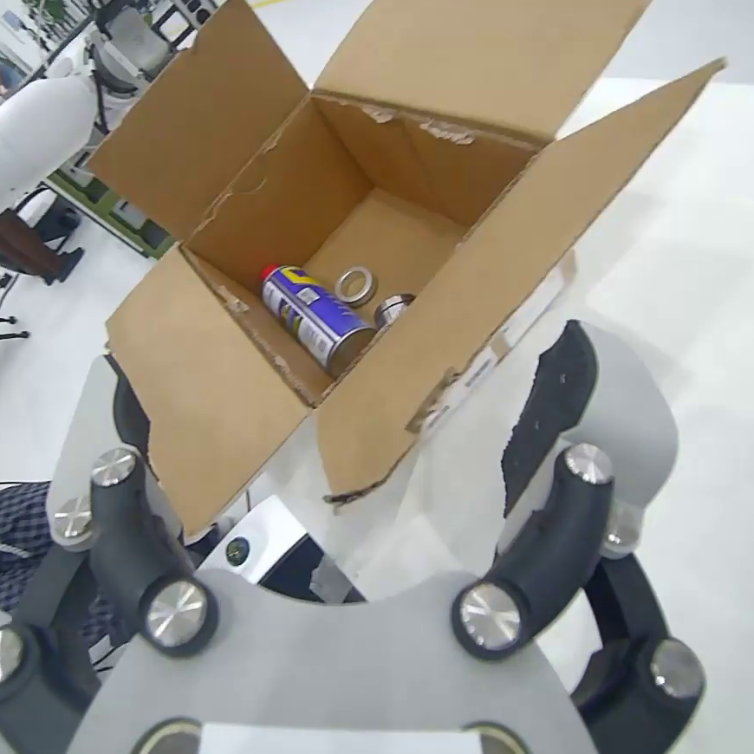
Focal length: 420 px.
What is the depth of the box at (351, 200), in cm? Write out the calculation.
Real span ≈ 42.1 cm
Opposite edges: (182, 52), (513, 341)
Apparent span = √((513 − 182)² + (341 − 52)²) = 439 px
Distance = focal length × real span / apparent span = 420 × 42.1 / 439 = 40.3 cm
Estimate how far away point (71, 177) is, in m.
1.753
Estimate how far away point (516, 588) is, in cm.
6.0
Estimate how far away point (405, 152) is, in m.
0.418
